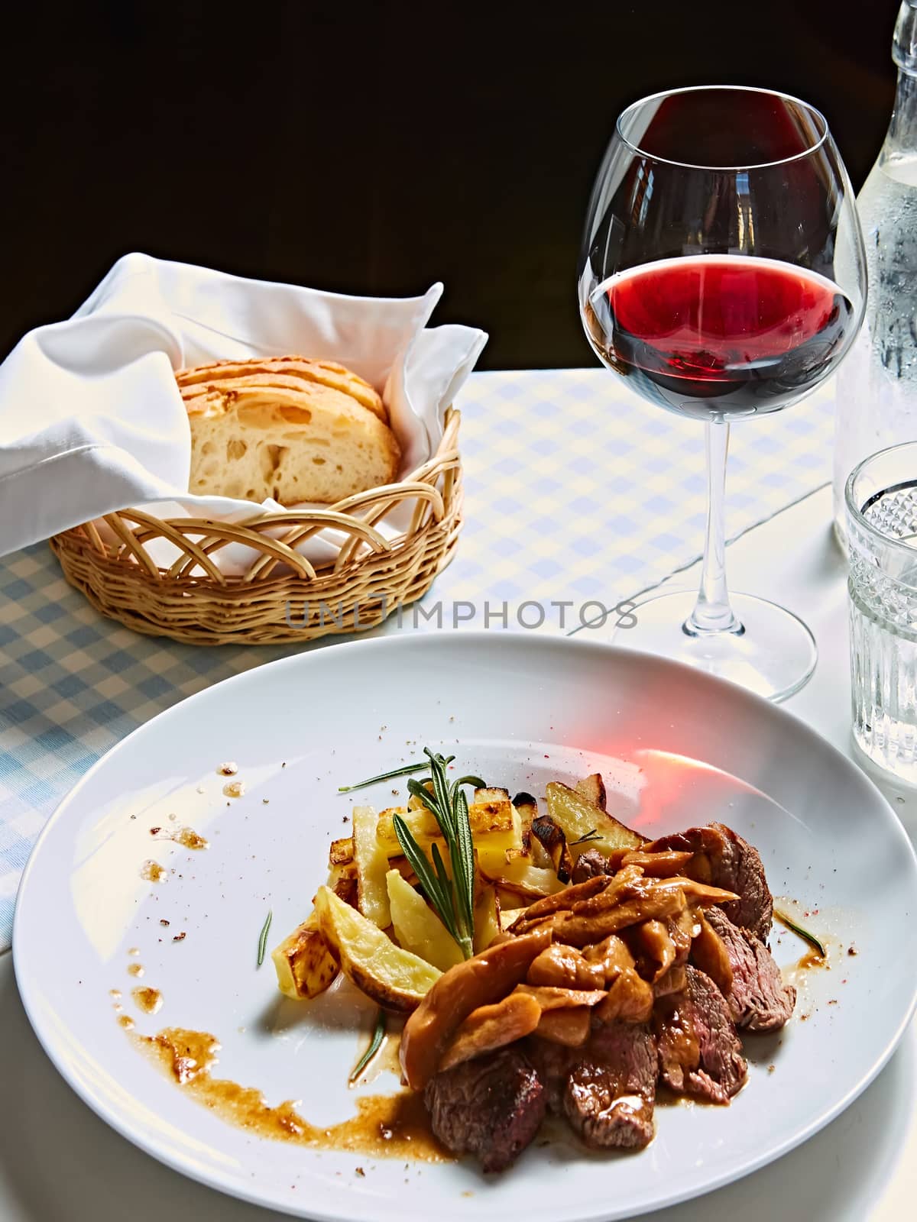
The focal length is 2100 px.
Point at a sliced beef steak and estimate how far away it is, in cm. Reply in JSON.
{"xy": [700, 1042], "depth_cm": 62.5}
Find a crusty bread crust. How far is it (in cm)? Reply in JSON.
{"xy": [286, 431], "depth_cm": 90.5}
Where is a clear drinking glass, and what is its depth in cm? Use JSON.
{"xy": [720, 315], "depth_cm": 74.0}
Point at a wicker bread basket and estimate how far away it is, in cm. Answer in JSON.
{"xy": [274, 562], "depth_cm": 82.7}
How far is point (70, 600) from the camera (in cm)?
88.7
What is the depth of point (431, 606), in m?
0.884
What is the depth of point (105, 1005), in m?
0.662
